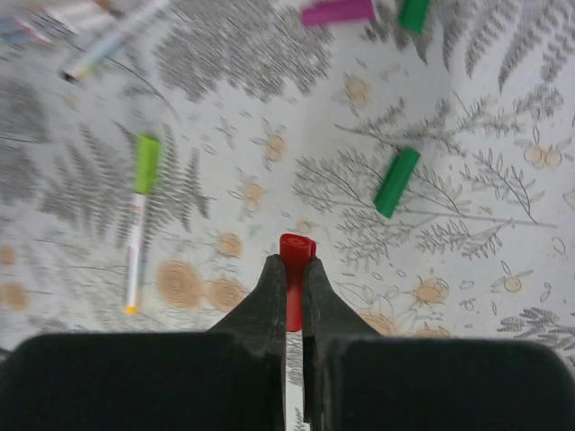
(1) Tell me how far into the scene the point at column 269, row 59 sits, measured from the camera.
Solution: It's 24.4 cm away.
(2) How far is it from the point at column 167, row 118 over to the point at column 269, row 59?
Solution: I get 8.4 cm.
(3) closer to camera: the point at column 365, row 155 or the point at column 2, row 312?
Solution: The point at column 365, row 155, it seems.
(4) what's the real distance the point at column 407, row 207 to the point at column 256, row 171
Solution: They're about 10.1 cm apart.
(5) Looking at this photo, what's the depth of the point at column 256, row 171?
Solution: Looks like 26.2 cm.
